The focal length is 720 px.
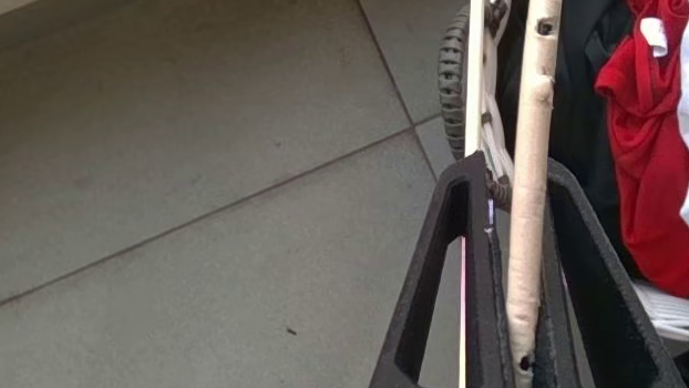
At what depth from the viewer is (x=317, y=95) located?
0.775 meters

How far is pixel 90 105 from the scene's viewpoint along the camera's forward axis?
30.94 inches

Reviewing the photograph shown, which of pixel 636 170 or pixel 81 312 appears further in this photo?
pixel 81 312

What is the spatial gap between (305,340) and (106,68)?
13.66 inches

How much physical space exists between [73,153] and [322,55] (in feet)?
0.897

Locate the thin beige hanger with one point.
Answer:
(544, 19)

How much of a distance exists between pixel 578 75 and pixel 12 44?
0.587 metres

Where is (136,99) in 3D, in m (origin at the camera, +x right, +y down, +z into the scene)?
(-0.209, -0.098, 0.784)

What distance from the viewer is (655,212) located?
445 millimetres

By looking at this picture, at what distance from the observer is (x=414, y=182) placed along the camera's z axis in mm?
764

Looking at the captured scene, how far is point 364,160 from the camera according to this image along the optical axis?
30.25 inches

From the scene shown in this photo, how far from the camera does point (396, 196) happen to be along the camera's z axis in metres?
0.764

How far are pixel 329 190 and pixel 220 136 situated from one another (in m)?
0.125

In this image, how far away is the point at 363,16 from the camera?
0.776 meters

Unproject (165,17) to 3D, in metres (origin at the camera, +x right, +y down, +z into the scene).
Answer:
(-0.181, -0.184, 0.785)

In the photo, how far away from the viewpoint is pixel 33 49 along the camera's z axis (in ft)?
2.594

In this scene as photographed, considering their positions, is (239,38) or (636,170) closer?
(636,170)
